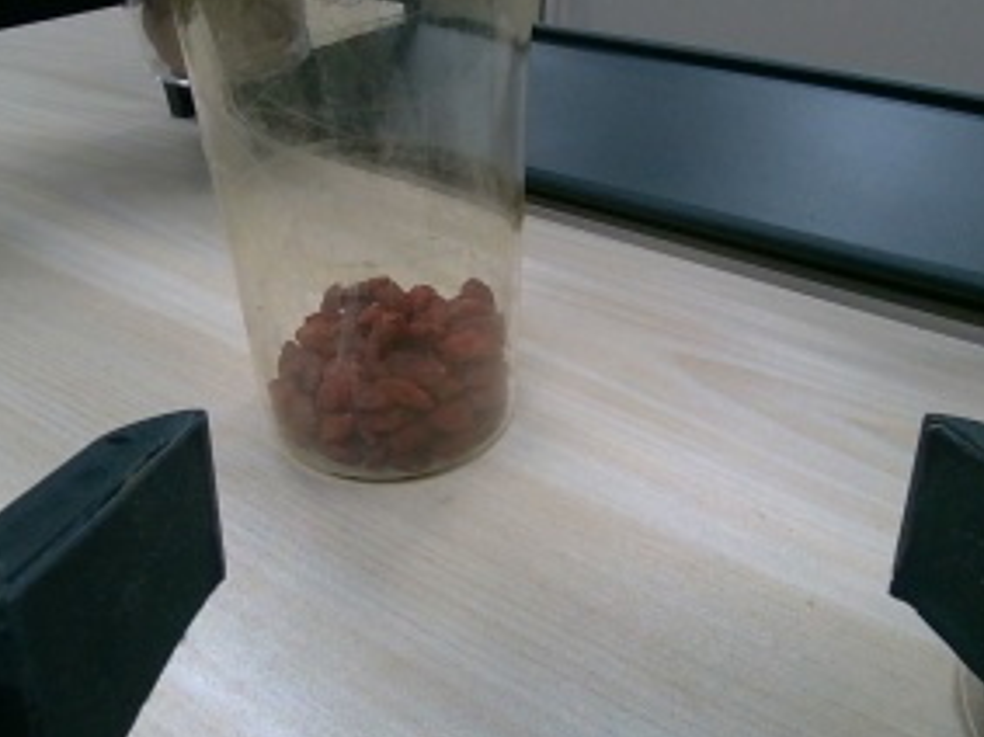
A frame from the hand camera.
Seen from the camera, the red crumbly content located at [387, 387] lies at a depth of 0.16 m.
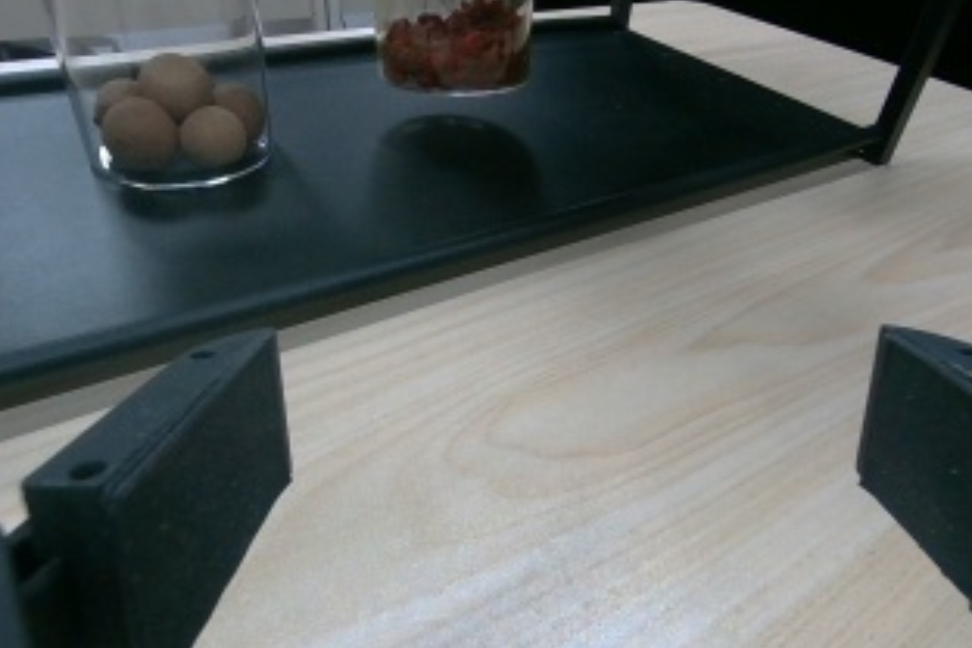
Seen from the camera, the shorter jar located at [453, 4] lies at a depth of 0.26 m.
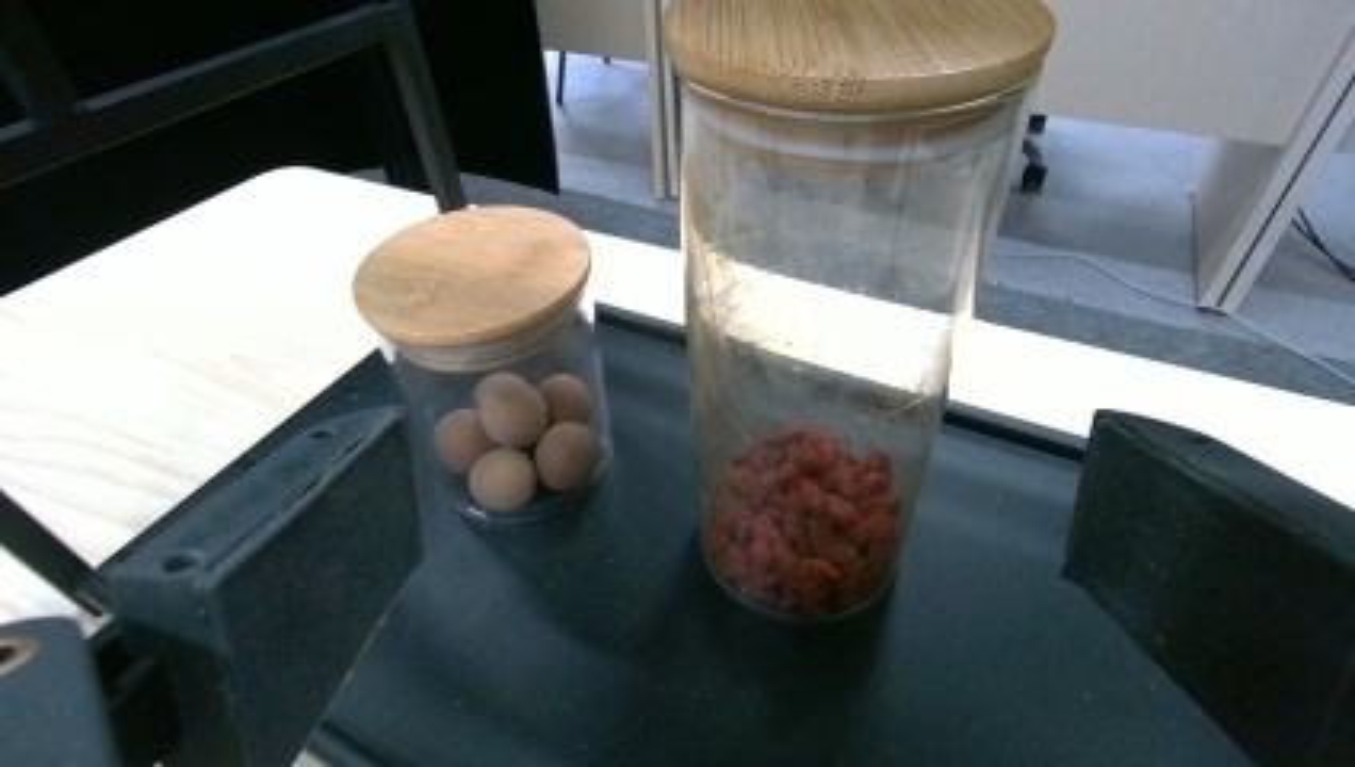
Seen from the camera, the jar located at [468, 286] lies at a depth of 0.19 m.
